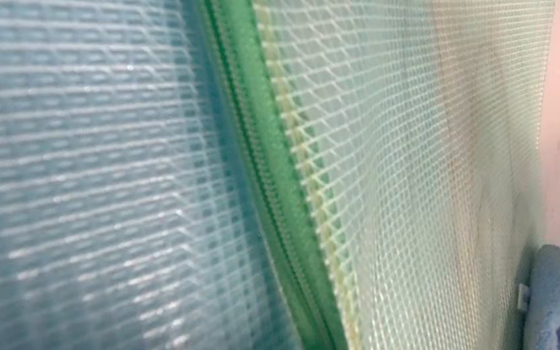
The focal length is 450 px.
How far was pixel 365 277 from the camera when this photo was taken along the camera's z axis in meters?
0.11

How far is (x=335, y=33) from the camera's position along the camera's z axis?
3.68 inches

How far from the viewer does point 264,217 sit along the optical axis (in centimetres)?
9.0

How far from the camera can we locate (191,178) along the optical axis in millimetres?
77

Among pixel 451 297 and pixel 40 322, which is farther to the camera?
pixel 451 297

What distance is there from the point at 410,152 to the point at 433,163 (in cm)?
1.8

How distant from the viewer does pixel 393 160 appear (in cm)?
11.8

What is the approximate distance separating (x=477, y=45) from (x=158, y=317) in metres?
0.15

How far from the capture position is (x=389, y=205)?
0.381 feet

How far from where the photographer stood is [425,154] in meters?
0.13

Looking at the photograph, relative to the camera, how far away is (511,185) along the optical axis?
8.18 inches

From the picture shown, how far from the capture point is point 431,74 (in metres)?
0.14

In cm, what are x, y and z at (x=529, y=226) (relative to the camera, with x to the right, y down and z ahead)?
(14.2, 2.8, 23.3)

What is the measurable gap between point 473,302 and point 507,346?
0.06 m

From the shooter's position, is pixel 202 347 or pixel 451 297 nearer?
pixel 202 347

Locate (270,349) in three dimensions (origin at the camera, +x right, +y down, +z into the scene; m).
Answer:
(-0.001, 0.033, 0.093)

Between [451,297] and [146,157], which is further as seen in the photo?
[451,297]

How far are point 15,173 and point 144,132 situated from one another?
0.054 ft

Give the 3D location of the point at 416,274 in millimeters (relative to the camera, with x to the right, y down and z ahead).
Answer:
(42, 28, 131)

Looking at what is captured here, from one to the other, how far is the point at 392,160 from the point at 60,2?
0.08 m

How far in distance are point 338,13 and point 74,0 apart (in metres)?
0.05
